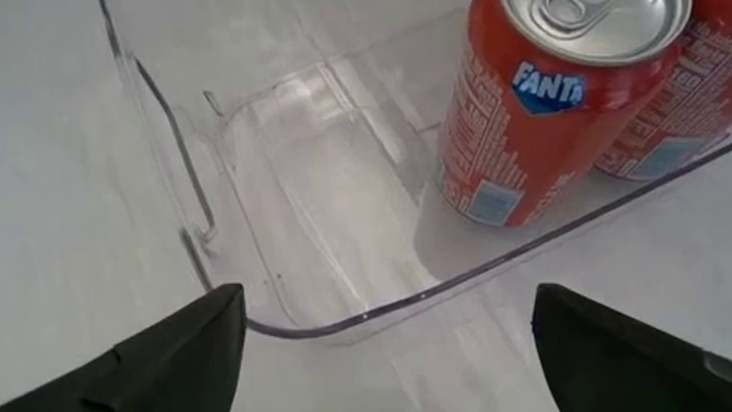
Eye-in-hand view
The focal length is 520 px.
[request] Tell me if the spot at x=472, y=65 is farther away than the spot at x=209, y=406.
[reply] Yep.
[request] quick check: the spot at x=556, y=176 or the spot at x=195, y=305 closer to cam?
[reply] The spot at x=195, y=305.
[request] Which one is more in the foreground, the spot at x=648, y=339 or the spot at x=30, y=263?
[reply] The spot at x=648, y=339.
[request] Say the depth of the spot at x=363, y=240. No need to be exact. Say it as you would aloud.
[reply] Ten inches.
